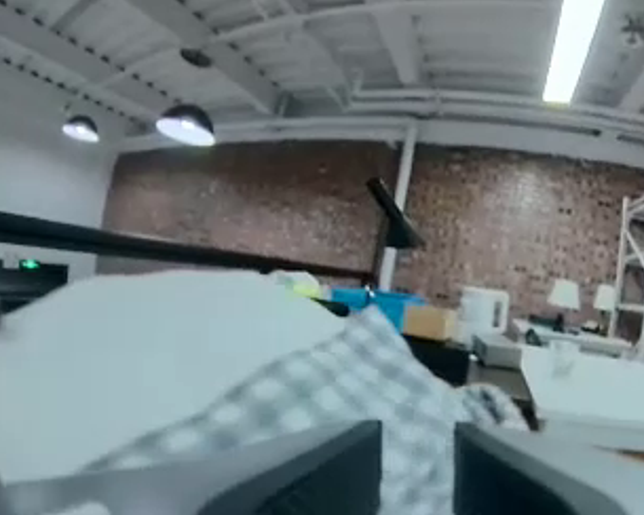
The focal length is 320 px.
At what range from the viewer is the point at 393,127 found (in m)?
3.158

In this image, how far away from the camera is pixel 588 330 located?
184.8 cm

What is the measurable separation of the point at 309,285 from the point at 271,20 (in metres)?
2.226

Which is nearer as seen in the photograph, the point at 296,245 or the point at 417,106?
the point at 417,106

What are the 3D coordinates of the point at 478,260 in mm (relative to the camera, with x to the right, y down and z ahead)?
(1399, 21, 2652)

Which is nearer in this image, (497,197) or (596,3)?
(596,3)

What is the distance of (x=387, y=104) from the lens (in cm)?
288.9

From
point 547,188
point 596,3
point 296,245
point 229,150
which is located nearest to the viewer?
point 596,3

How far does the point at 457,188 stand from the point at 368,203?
0.919 meters

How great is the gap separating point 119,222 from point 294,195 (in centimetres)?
389.6

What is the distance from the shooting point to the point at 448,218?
2831mm

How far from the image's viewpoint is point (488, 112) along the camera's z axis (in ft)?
7.981

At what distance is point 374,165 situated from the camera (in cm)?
328.3

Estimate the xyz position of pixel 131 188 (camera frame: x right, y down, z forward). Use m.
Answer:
(-3.411, -1.201, 5.599)

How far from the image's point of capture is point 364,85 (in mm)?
3156

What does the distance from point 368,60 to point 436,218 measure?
5.495 feet

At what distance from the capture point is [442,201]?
2.877 m
